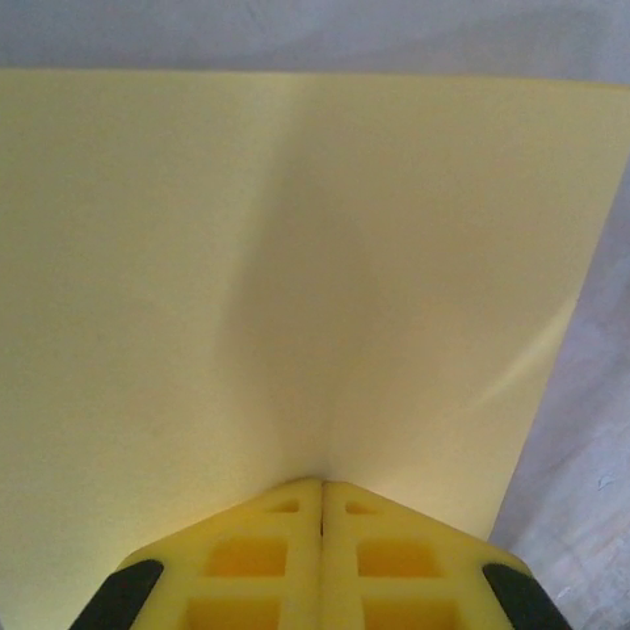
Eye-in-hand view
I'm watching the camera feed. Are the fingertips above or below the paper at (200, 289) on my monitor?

below

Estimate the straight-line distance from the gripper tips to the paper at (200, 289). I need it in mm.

52

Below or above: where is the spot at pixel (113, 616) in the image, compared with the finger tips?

below

